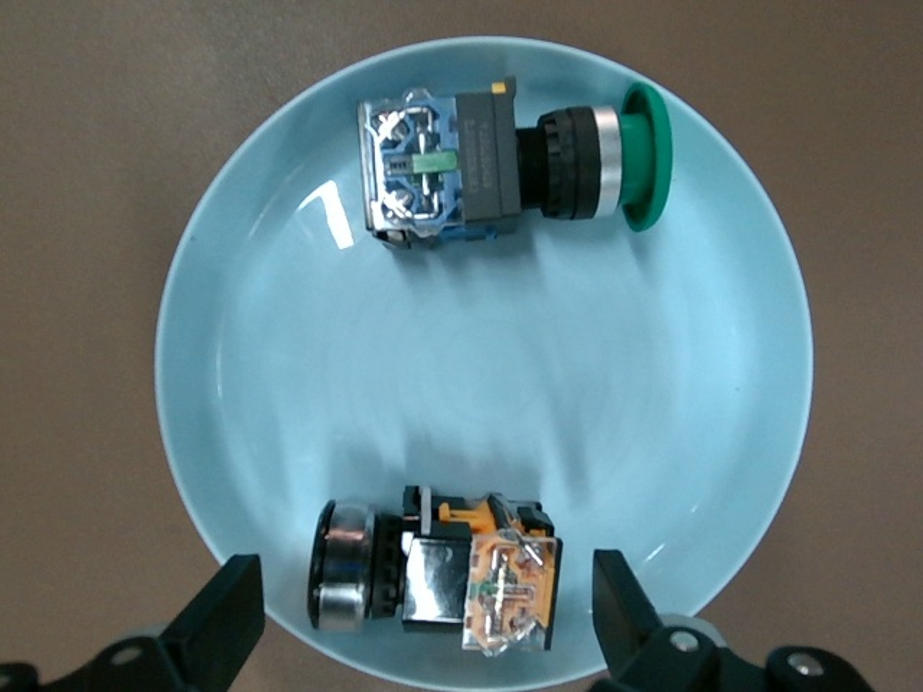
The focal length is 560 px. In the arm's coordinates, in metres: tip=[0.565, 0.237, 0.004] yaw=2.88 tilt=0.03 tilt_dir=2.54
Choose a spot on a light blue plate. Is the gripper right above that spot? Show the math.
Light blue plate: pixel (610, 374)
Where the gripper would land: (431, 563)
Offset right in the image ≈ 0.056 m
Offset up in the image ≈ 0.053 m
Image right, in the arm's axes = (cos(yaw), sin(yaw)) = (cos(2.88), sin(2.88)) = (-0.966, 0.259)
Image up, in the arm's axes = (-sin(yaw), cos(yaw)) = (-0.259, -0.966)
Move = offset right · image right + offset up · image up = 0.056 · (-0.966, 0.259) + 0.053 · (-0.259, -0.966) = (-0.068, -0.037) m
Goal = tip + move = (0.565, 0.237) + (-0.068, -0.037) = (0.497, 0.200) m
Length of the move = √((-0.068)² + (-0.037)²) = 0.077 m
Lined up (within 0.02 m)? 0.077 ≥ 0.02, so no
